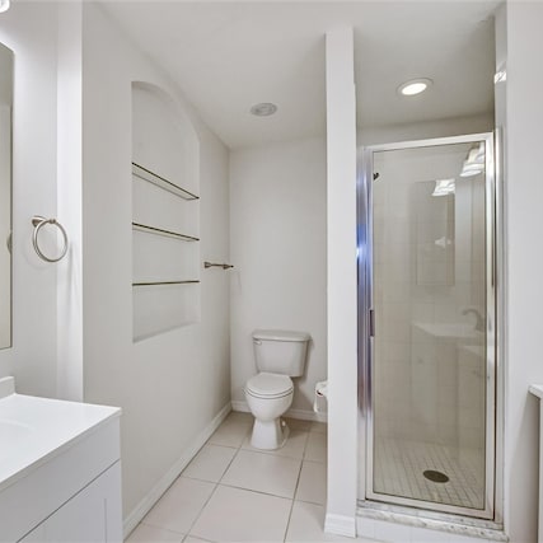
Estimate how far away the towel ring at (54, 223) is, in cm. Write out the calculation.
Opposite edges: (49, 218), (49, 263)
Real size ≈ 17.5 cm
Size in the image = 263 - 218 = 45 px
Focal length ≈ 350 px
Distance = focal length × real size / size in the image = 350 × 17.5 / 45 = 136.1 cm
